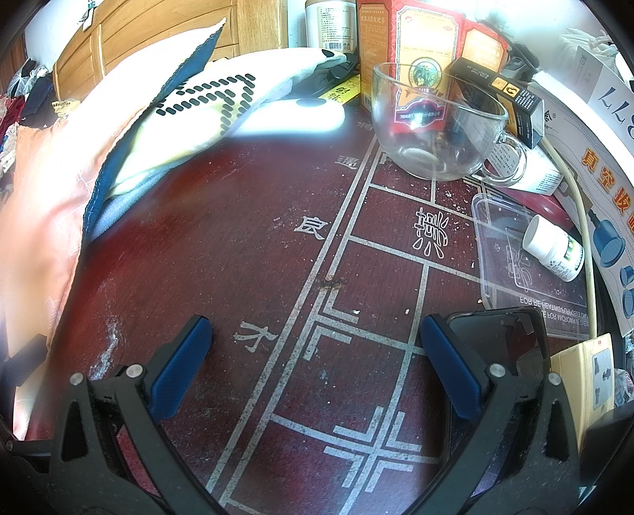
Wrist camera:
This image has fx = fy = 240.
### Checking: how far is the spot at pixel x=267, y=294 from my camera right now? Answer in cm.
About 12.7 centimeters.

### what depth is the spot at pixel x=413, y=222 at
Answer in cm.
15.3 centimeters from the camera.

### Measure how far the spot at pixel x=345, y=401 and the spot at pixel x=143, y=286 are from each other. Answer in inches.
approx 5.4 inches

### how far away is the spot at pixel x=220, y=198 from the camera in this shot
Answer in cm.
16.7 centimeters.

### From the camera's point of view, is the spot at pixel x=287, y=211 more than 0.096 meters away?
Yes.

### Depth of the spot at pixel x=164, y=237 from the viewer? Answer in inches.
About 5.9 inches.

